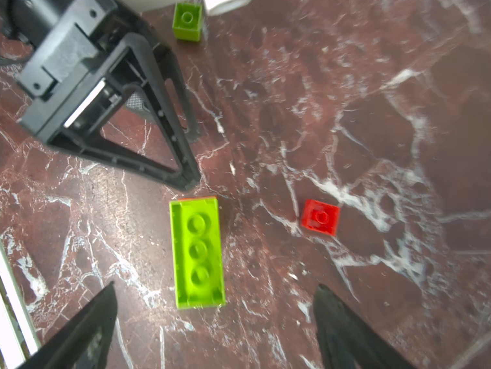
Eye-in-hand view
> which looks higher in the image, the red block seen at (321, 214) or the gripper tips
the red block seen at (321, 214)
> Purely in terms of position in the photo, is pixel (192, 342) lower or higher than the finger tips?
lower
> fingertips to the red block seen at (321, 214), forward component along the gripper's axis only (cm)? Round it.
14
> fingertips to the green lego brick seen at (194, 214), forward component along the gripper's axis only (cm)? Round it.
6
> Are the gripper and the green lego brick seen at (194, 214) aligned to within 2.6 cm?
yes
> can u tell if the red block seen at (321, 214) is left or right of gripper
right
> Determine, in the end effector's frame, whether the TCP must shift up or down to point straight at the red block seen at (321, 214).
down
